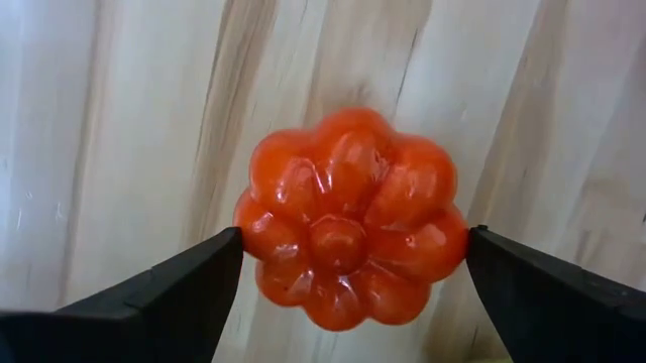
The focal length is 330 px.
Prompt: Need the left-right offset of the red tomato located at (348, 218) wrt the fingertips. In metres, please.
Response: 0.003 metres to the left

Prompt: Looking through the gripper camera, what's the vertical distance between the gripper's aim line and the red tomato located at (348, 218) (metres)?
Response: 0.012 metres up

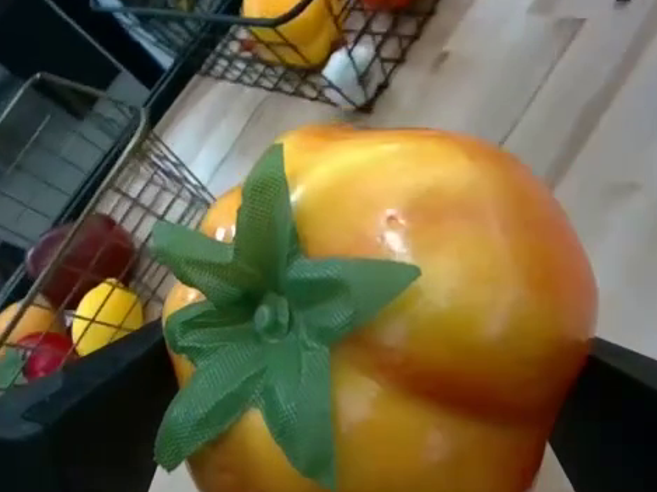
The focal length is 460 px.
Prompt: Need the left-right offset of the orange tomato located at (455, 372) wrt the fingertips. In metres, please.
Response: 0.011 metres to the right

Prompt: Looking through the gripper camera, what's the vertical distance between the gripper's aim line and the yellow pepper located at (313, 31) (metres)?
Response: 0.100 metres up

